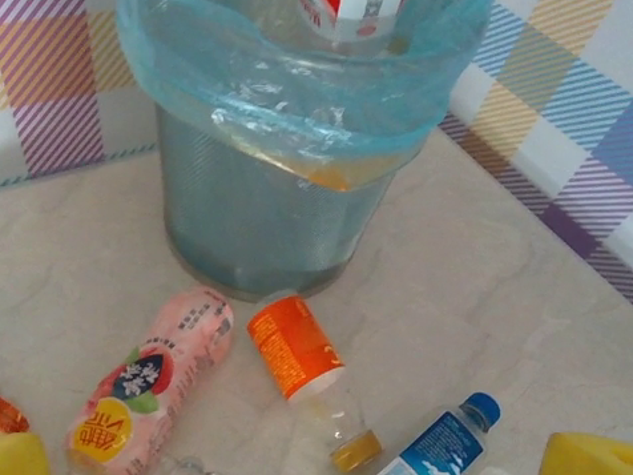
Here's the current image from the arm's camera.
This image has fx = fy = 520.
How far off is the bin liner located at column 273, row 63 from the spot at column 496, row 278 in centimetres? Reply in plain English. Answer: Straight-line distance, the spot at column 496, row 278 to the bin liner located at column 273, row 63: 42.6 centimetres.
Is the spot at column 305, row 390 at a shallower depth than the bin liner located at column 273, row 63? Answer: No.
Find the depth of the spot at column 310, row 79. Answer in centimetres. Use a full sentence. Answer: The spot at column 310, row 79 sits 30.2 centimetres from the camera.
